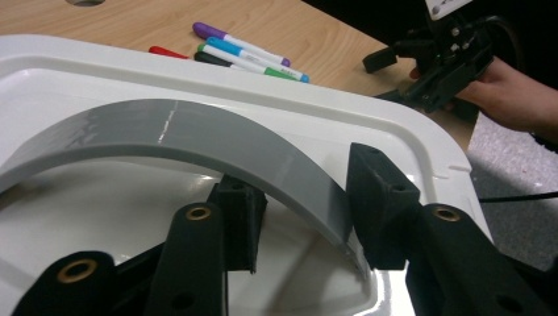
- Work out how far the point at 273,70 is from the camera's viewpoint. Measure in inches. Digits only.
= 13.3
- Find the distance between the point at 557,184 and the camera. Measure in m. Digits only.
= 1.224
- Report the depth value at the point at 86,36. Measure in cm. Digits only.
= 34.0
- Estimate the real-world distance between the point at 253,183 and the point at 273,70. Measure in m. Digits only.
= 0.283
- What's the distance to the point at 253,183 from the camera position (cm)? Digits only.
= 7.9
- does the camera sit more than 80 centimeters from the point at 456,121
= No.
